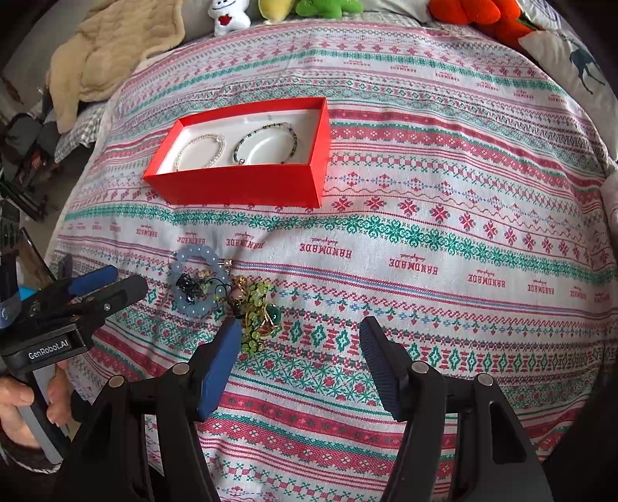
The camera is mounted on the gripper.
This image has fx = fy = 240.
What's the distance between the red box near (x=240, y=187) and the surface at (x=224, y=66)? I need it in inches.
=> It's about 13.5 inches.
Camera distance of the red box near (x=240, y=187)? I need it in inches.
=> Roughly 7.7 inches.
Which is nearer to the camera, would you say: the surface at (x=498, y=226) or the surface at (x=116, y=337)?
=> It's the surface at (x=498, y=226).
How far away from the viewer does the surface at (x=443, y=348) sit? I need it in inches.
=> 5.8 inches, roughly.
What is the range offset of the surface at (x=224, y=66) behind the surface at (x=422, y=216)? I need it in inches.
=> The surface at (x=224, y=66) is farther by 5.7 inches.
